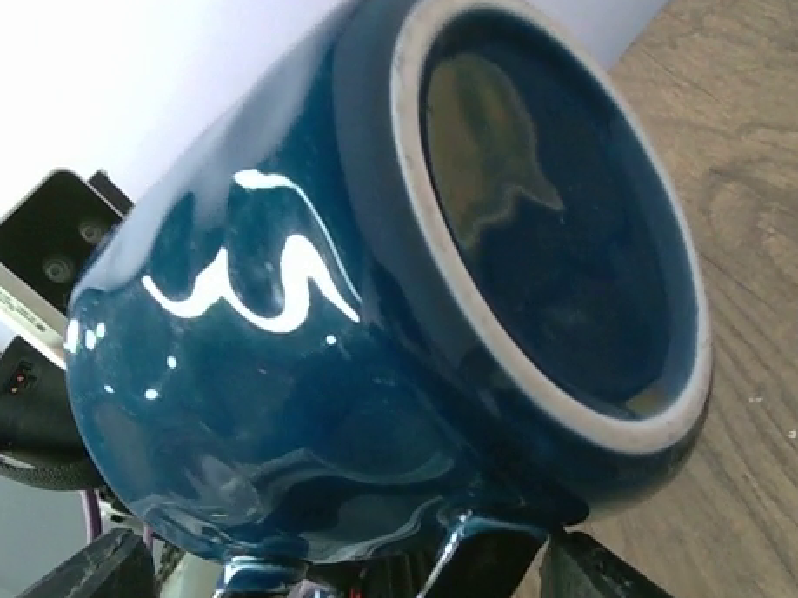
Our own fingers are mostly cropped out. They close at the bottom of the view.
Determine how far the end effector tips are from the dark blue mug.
4.2 centimeters.

